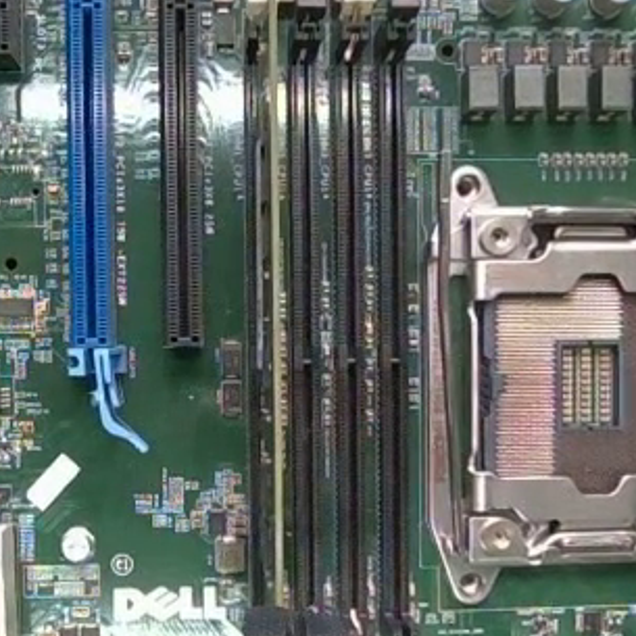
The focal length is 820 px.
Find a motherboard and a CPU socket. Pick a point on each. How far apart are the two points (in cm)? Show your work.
Motherboard: at (259, 230), depth ≈ 18.8 cm
CPU socket: at (589, 382), depth ≈ 19.5 cm
Offset in the image plane ≈ 8.6 cm
Depth offset = 19.5 - 18.8 = 0.7 cm
Distance = √(offset in the image plane² + depth offset²) = √(8.6² + 0.7²) = 8.6 cm
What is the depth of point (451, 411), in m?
0.190
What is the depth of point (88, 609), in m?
0.193
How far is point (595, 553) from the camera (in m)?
0.193
